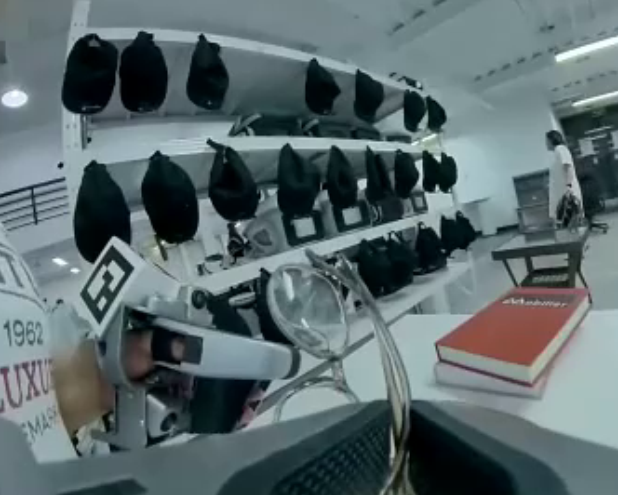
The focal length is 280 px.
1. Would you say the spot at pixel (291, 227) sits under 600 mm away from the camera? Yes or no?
no
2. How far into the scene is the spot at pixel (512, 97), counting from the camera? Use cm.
Its depth is about 360 cm.
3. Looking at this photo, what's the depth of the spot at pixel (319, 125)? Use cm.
The spot at pixel (319, 125) sits about 135 cm away.
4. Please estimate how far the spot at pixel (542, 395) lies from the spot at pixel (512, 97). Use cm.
That's roughly 534 cm.
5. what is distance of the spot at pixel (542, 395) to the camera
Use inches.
About 10 in.
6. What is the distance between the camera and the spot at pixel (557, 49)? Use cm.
About 226 cm.
